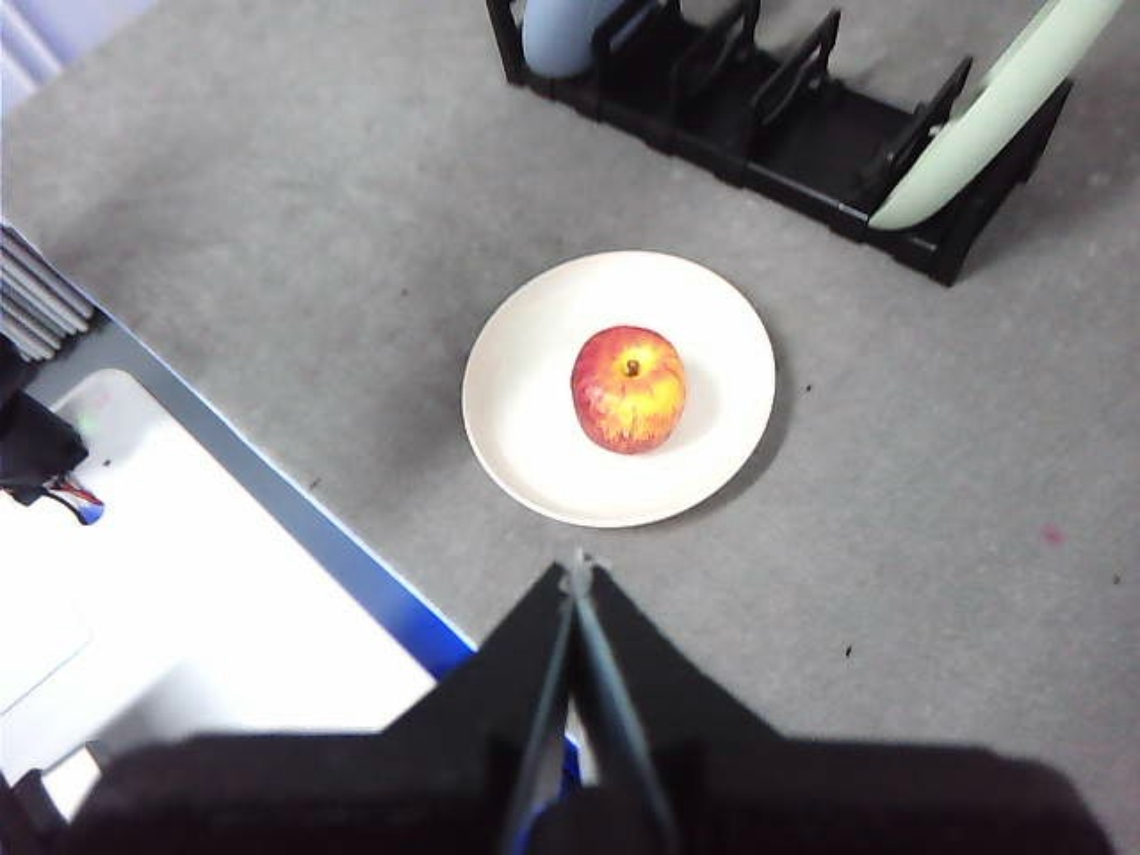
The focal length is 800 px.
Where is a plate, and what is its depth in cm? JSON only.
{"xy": [531, 446], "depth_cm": 51.5}
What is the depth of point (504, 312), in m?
0.547
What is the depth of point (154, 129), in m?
0.723
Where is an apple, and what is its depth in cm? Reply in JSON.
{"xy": [627, 382], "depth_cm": 45.7}
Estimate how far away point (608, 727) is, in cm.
8.9
